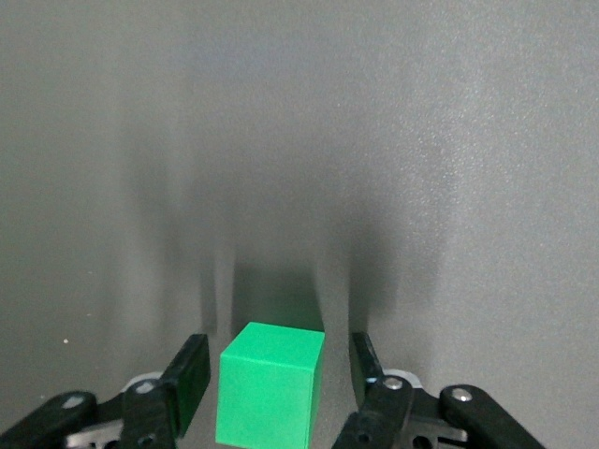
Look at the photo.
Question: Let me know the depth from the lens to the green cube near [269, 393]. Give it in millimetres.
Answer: 127 millimetres.

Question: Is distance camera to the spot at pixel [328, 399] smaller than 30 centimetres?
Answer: Yes.

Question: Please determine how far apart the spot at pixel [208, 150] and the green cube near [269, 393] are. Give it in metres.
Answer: 0.102 metres.

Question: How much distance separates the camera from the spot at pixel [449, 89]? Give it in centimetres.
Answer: 14.0 centimetres.

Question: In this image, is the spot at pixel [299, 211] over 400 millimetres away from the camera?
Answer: No.

